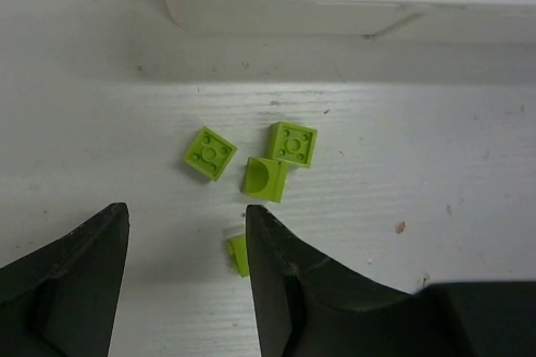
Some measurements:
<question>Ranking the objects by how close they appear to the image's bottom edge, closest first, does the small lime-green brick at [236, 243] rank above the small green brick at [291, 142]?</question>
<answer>Yes.</answer>
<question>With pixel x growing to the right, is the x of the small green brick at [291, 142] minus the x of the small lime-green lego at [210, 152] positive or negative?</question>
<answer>Positive.</answer>
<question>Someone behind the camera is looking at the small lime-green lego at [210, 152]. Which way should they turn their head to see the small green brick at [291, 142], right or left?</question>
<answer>Right.</answer>
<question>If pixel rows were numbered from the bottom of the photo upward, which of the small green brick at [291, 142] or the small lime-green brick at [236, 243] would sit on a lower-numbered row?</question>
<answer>The small lime-green brick.</answer>
